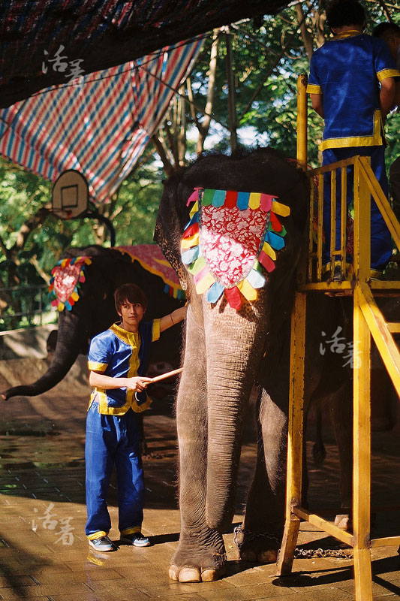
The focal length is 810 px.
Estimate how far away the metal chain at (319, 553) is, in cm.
458.2
